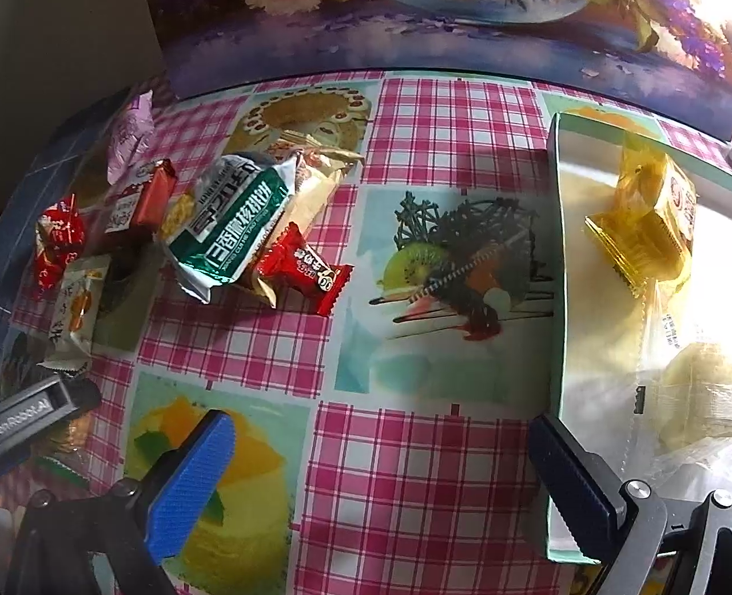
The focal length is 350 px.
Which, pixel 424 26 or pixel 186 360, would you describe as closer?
pixel 186 360

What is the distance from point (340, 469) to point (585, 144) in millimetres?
231

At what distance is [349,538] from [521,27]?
35.1 centimetres

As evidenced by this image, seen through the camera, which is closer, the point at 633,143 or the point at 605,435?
the point at 605,435

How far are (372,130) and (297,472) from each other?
21.2 centimetres

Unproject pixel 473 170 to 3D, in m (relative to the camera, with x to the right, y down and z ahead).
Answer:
(0.064, -0.077, 0.195)

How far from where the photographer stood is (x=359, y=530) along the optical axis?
12.9cm

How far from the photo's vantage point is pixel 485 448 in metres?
0.14

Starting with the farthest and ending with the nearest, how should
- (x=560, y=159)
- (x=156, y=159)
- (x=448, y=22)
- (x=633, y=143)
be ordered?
(x=156, y=159) → (x=448, y=22) → (x=560, y=159) → (x=633, y=143)

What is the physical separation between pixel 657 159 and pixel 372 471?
215mm

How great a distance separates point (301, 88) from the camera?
10.27 inches

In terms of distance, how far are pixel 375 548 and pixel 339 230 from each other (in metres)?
0.16

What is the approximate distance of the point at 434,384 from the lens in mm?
151

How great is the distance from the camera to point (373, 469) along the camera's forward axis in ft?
0.46

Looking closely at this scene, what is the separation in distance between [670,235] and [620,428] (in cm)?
9.2

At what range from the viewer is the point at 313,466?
5.65 inches

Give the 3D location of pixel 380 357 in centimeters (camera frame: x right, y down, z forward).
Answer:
(0.6, 2.8, 16.0)

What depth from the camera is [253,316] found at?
179 mm

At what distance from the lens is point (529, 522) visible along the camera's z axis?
0.12m

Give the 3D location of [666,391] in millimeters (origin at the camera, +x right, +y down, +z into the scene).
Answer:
(119, 36, 97)

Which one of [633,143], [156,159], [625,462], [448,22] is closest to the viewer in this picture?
[625,462]

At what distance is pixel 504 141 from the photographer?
0.20 metres
